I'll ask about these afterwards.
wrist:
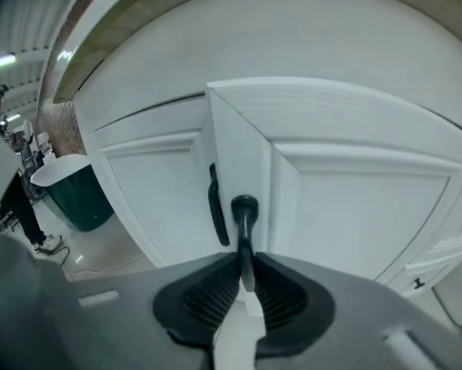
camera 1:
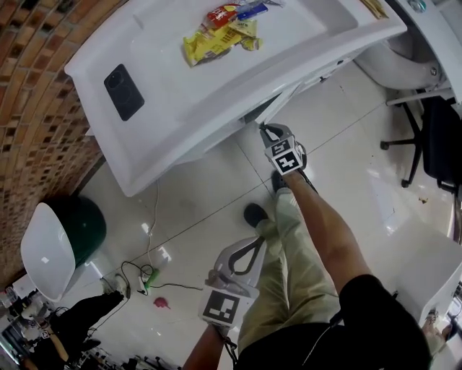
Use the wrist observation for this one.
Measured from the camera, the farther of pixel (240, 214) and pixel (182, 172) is pixel (182, 172).
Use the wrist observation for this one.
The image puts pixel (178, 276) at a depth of 7 centimeters.
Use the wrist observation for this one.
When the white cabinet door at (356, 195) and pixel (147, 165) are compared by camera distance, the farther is pixel (147, 165).
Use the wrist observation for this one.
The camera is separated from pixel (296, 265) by 7 centimeters.
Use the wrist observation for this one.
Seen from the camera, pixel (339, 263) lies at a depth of 15 centimeters.
